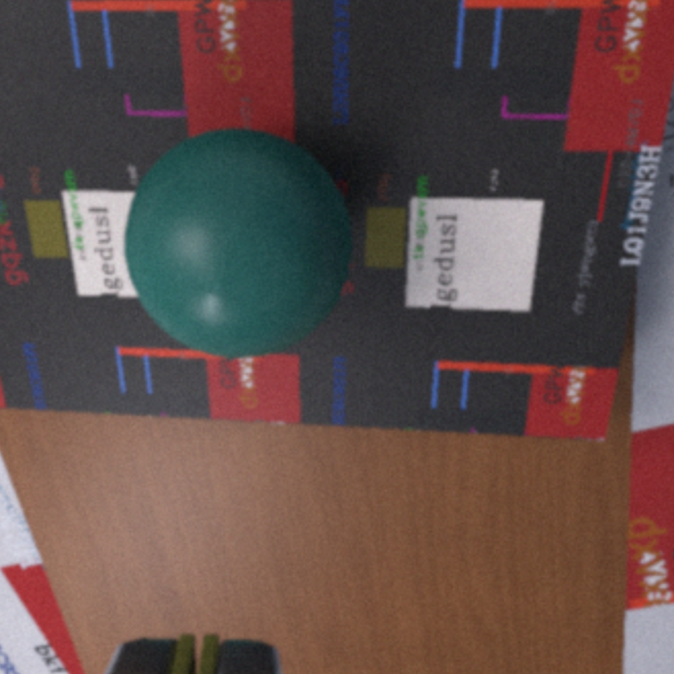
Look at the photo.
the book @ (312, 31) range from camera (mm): 219
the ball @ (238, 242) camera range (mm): 187
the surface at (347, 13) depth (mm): 217
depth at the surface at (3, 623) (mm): 369
